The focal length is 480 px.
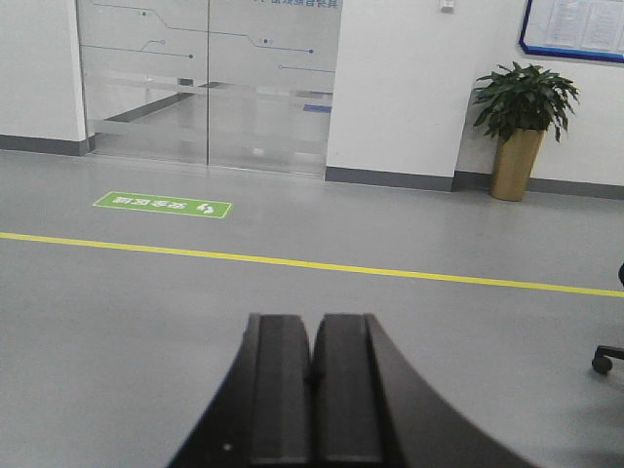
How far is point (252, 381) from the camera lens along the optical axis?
102 millimetres

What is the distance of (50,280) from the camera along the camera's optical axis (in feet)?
6.34

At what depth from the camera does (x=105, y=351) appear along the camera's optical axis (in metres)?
1.55

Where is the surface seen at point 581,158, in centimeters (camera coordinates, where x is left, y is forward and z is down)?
(-207.6, 371.9, -46.8)

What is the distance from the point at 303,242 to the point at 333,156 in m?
1.25

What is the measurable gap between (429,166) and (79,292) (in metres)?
2.54

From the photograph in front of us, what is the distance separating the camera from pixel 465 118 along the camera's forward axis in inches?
140.77

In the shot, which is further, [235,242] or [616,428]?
[235,242]

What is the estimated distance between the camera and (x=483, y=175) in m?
3.72

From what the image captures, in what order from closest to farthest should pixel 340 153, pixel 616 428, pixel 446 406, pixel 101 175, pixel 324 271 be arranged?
pixel 446 406 → pixel 616 428 → pixel 324 271 → pixel 101 175 → pixel 340 153

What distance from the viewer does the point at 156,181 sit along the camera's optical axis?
321.0cm

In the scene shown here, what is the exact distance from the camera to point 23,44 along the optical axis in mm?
3383

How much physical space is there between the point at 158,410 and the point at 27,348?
0.53 m

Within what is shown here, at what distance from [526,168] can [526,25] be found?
3.331ft

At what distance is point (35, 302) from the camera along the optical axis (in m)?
1.78

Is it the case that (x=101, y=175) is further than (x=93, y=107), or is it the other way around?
(x=93, y=107)

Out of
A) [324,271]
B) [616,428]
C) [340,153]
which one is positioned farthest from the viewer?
[340,153]

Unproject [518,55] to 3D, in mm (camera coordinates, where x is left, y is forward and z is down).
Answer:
(-1502, 3514, -1196)

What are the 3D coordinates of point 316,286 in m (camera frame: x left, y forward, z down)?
(-0.021, 2.069, 0.290)

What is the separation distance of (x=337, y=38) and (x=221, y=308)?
2.26 meters

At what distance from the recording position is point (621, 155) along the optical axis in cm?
370.2

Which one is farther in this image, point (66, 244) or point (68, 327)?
point (66, 244)

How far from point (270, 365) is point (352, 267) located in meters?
2.18
